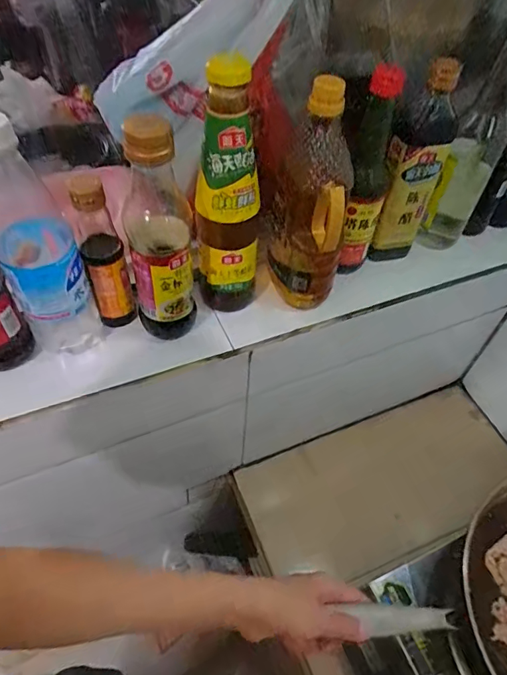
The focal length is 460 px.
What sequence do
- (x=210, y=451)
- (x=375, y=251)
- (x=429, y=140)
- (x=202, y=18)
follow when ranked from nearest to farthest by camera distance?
(x=202, y=18)
(x=429, y=140)
(x=375, y=251)
(x=210, y=451)

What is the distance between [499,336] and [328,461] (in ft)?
1.21

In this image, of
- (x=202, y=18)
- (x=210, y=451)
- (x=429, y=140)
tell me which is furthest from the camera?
(x=210, y=451)

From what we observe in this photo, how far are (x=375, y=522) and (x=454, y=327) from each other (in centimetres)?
34.8

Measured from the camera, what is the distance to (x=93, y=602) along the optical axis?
1.226 feet

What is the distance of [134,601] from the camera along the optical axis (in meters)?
0.39

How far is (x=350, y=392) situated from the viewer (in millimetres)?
758

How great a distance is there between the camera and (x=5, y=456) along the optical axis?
501 mm

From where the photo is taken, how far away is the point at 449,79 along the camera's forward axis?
468 millimetres

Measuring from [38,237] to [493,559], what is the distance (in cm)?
64.6

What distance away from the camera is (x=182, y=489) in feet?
2.52

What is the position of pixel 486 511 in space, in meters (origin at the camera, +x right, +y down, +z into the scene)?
(0.298, 0.223, 0.595)

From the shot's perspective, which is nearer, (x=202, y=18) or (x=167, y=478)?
(x=202, y=18)

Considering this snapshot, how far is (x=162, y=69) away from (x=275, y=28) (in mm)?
117

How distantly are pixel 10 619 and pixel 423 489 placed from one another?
64.9 cm

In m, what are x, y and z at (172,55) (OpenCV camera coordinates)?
(-0.076, -0.264, 0.435)

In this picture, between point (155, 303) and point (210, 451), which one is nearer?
point (155, 303)

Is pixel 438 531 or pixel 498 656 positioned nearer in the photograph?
pixel 498 656

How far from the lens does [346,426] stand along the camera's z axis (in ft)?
2.79

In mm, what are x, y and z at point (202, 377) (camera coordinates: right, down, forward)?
(-60, 47, 545)

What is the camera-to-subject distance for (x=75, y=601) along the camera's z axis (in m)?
0.37

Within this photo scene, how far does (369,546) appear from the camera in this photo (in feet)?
2.52

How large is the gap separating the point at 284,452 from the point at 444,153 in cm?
53.2
